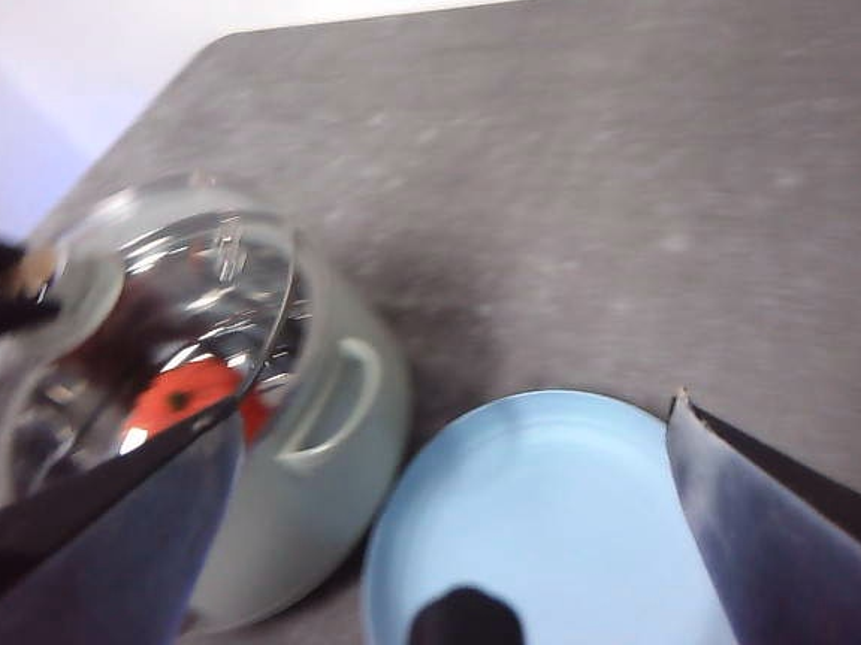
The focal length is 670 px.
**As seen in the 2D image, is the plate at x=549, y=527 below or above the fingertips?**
below

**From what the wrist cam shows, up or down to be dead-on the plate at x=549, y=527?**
down

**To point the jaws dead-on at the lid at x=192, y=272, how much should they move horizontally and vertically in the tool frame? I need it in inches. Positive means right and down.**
(-6.9, 3.3)

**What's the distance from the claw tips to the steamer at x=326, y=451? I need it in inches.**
8.0

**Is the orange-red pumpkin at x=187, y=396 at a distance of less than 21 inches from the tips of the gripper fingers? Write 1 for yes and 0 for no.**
1

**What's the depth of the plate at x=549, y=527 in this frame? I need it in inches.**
14.9

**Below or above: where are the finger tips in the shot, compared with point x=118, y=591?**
above

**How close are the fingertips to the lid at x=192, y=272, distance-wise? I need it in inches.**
14.3

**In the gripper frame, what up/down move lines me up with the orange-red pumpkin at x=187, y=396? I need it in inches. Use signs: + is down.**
5.3

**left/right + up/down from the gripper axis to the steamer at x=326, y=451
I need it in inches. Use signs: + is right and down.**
(-2.4, 4.6)

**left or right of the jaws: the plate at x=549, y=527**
right

